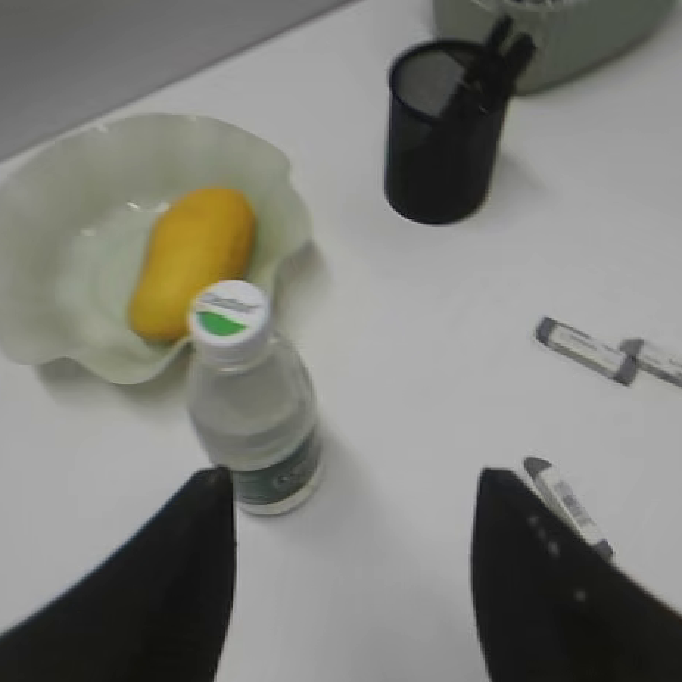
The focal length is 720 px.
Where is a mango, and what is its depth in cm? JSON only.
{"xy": [201, 239], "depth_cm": 45.0}
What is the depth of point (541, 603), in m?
0.086
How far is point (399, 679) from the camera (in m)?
0.357
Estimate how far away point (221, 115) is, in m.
0.594
